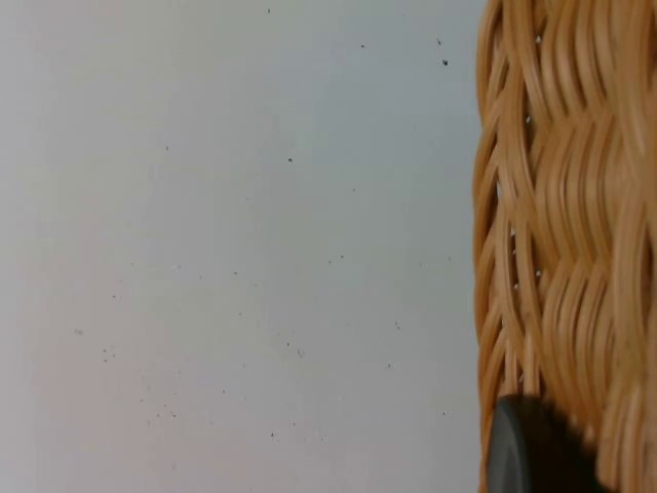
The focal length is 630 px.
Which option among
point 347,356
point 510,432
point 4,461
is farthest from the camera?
point 347,356

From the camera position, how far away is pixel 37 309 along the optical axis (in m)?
0.224

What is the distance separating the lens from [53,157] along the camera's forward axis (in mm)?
232

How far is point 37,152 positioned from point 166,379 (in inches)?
3.75

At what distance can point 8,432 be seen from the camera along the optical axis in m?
0.216

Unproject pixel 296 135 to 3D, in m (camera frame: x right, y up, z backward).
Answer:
(-0.015, 0.052, -0.265)

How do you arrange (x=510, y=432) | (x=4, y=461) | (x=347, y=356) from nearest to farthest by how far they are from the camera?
(x=510, y=432)
(x=4, y=461)
(x=347, y=356)

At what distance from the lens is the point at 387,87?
28.1 cm

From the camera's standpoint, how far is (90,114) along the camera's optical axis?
0.239 m

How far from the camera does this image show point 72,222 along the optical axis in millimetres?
232

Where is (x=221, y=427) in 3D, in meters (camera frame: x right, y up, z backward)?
(-0.043, -0.065, -0.242)

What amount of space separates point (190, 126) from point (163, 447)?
124mm

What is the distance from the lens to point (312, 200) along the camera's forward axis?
0.864ft

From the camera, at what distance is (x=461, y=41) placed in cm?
29.5

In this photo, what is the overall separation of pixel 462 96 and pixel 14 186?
0.193 metres

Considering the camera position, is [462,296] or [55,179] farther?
[462,296]

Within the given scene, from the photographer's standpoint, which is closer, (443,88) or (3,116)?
(3,116)

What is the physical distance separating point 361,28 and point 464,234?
0.335ft

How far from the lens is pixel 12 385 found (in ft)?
0.716

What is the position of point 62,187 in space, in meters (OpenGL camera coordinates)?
(-0.099, 0.026, -0.232)

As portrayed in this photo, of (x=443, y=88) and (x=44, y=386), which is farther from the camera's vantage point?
(x=443, y=88)

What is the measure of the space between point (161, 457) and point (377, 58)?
0.188 metres

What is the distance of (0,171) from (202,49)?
0.090m
